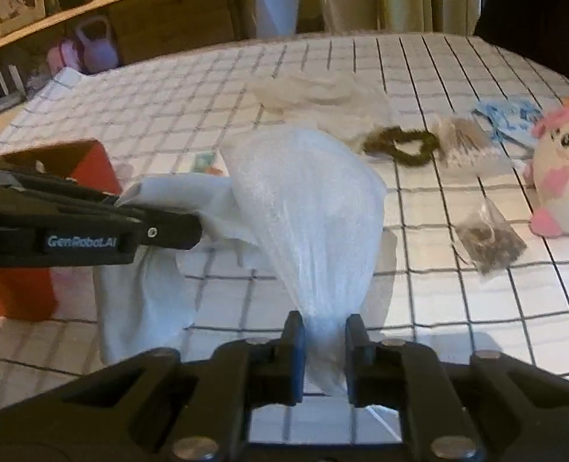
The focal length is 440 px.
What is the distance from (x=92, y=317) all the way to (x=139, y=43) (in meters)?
1.684

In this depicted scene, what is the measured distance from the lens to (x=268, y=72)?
2.015 ft

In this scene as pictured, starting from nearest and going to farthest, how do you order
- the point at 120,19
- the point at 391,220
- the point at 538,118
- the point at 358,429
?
the point at 358,429
the point at 391,220
the point at 538,118
the point at 120,19

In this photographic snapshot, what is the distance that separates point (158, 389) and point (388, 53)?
2.094 ft

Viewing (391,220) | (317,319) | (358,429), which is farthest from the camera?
(391,220)

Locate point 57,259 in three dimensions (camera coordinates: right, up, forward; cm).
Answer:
(-8.6, -1.1, 14.9)

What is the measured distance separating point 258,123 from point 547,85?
386 mm

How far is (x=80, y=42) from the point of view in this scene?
166.4 cm

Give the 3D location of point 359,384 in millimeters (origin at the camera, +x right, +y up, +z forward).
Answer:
(16, -34, 93)

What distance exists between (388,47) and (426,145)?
0.303 metres

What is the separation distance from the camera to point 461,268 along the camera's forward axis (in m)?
0.296

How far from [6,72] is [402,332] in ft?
7.235

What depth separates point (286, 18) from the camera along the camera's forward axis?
1.777 meters

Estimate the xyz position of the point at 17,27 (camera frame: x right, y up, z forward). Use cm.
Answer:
(-135.6, 98.7, 171.8)

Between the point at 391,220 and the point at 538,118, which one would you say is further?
the point at 538,118

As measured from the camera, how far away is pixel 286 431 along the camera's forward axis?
0.763 ft

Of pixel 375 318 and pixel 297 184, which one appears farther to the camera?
pixel 375 318

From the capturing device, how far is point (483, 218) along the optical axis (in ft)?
1.075

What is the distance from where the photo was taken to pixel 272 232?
14.7cm

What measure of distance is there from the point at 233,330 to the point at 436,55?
51.0cm

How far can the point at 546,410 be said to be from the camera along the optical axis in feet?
0.193

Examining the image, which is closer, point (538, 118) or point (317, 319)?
point (317, 319)

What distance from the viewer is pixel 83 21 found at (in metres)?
1.604
